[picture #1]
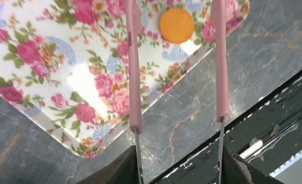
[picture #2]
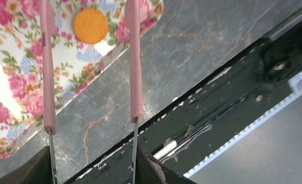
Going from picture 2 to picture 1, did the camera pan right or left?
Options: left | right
left

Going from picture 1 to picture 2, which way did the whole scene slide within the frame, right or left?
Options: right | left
left

